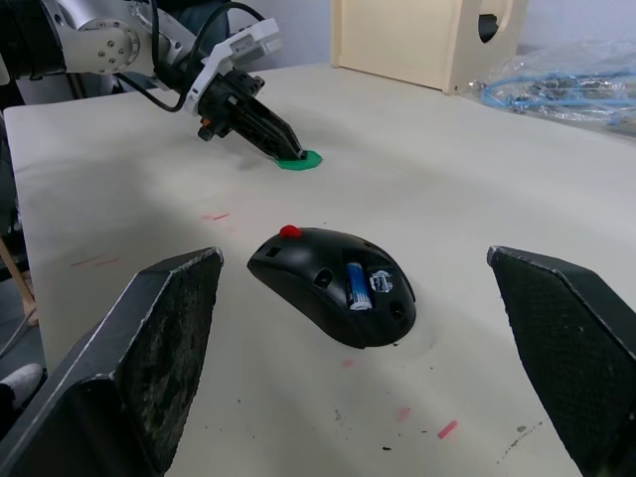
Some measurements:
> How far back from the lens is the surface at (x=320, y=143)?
17.3 inches
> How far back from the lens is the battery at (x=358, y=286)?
8.2 inches
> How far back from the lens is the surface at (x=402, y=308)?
8.2 inches
